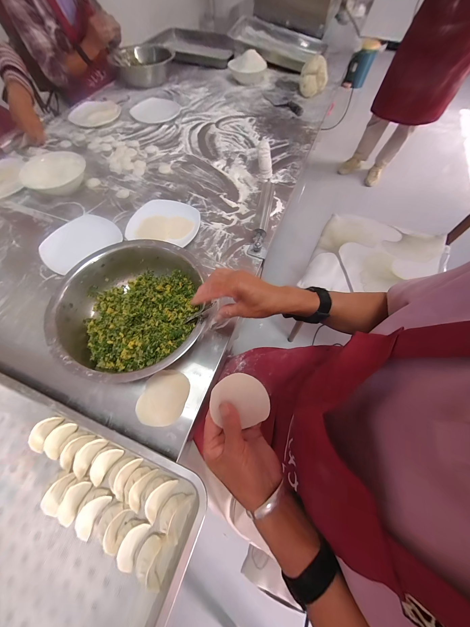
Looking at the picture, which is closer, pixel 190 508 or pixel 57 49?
pixel 190 508

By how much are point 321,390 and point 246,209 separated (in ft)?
1.788

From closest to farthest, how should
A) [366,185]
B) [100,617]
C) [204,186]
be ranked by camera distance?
[100,617]
[204,186]
[366,185]

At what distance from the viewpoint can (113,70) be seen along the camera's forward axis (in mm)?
1056

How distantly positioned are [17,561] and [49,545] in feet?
0.149

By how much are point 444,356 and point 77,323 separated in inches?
21.07

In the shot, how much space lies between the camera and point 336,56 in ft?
4.166

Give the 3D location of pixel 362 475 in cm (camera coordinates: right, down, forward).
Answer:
(10.4, 13.2, 17.6)

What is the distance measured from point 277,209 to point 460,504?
65.6cm

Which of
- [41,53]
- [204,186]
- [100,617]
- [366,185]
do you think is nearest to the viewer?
[100,617]

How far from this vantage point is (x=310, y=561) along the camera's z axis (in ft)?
0.722

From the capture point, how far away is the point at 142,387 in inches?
16.22

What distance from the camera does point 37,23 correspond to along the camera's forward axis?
0.963m

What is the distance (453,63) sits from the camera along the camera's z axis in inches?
42.06

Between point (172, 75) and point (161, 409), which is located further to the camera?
point (172, 75)

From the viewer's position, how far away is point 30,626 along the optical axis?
27.7 centimetres

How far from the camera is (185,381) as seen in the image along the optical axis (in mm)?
408

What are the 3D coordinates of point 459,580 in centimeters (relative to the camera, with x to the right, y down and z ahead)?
(12.2, 14.6, 11.8)

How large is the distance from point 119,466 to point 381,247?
34.69 inches

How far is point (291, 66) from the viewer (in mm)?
1209

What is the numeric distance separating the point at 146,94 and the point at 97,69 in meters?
0.317

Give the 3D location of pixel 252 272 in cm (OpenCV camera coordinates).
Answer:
(4.3, -10.1, 52.8)

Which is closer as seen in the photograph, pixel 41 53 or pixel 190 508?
pixel 190 508
